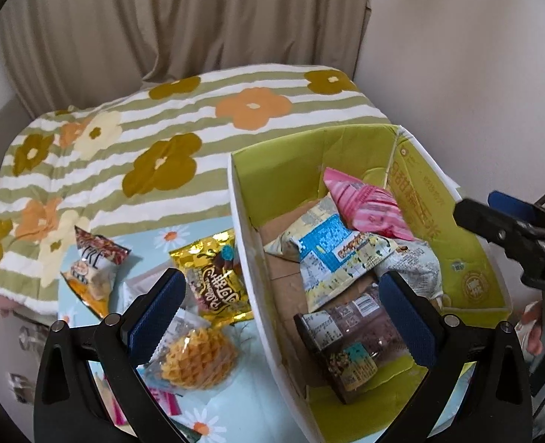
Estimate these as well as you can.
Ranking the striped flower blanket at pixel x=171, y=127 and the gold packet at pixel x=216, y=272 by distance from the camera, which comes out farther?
My answer is the striped flower blanket.

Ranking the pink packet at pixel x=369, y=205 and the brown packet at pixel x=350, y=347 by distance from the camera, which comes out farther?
My answer is the pink packet.

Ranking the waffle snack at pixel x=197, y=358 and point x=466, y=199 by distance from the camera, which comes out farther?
My answer is the waffle snack at pixel x=197, y=358.

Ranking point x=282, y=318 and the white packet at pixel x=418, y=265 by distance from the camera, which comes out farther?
My answer is point x=282, y=318.

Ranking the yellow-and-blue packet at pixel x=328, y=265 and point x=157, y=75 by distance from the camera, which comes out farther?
My answer is point x=157, y=75.

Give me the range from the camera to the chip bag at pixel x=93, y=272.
The camera is 9.4 inches from the chip bag at pixel x=93, y=272.

